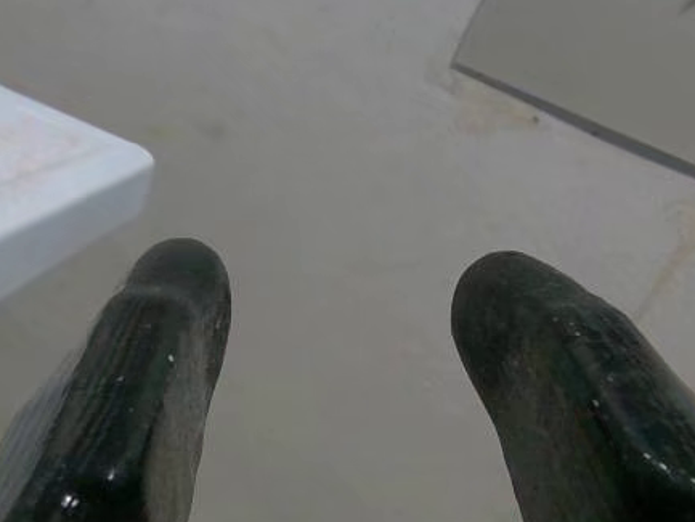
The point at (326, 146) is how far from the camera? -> ~662 millimeters
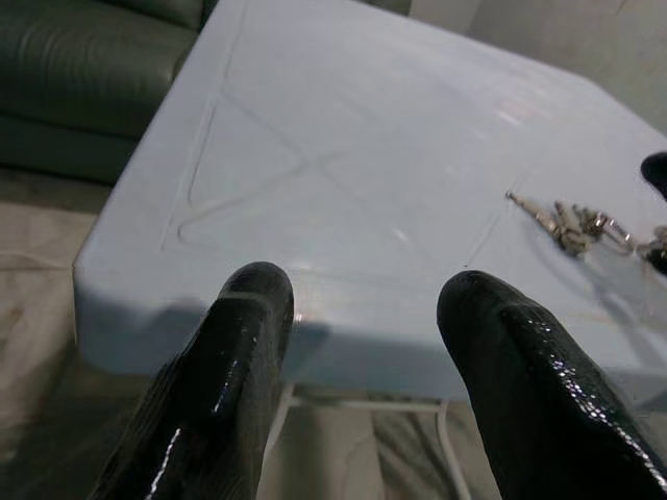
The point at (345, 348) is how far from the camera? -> ~175 millimeters
